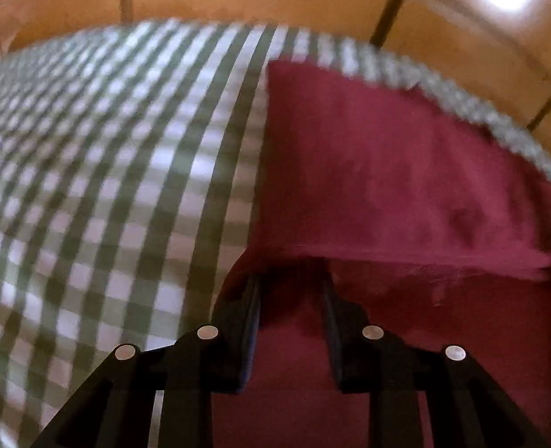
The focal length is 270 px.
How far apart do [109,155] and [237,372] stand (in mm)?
175

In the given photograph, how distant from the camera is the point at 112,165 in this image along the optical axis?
0.166m

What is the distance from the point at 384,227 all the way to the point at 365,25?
1.091ft

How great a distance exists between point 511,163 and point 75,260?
0.417 metres

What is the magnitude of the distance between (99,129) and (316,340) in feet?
0.718

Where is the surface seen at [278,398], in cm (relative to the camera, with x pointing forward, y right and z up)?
(10.7, 0.0, -7.9)

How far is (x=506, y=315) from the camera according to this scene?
0.144m

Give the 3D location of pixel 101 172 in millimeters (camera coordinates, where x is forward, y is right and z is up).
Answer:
(162, -122, 35)

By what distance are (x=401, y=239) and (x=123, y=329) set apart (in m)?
0.156

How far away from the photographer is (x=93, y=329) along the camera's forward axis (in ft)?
0.374

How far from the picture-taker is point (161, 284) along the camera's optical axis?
0.442 ft

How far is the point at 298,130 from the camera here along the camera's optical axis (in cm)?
17.3

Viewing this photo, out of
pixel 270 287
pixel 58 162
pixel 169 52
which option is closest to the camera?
pixel 270 287

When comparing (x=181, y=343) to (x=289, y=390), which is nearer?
(x=181, y=343)

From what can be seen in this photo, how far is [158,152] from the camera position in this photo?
0.576ft

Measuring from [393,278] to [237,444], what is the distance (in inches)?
4.80

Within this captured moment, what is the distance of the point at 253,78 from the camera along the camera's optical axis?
23.6 cm

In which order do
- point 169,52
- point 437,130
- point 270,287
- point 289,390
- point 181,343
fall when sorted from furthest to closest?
point 169,52, point 437,130, point 270,287, point 289,390, point 181,343

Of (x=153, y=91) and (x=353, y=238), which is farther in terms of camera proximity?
(x=153, y=91)

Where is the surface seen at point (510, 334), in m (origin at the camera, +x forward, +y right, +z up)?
(0.136, 0.173, -0.085)

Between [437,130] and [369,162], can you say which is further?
[437,130]

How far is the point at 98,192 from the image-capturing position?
0.505 ft

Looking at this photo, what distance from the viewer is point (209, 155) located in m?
0.183
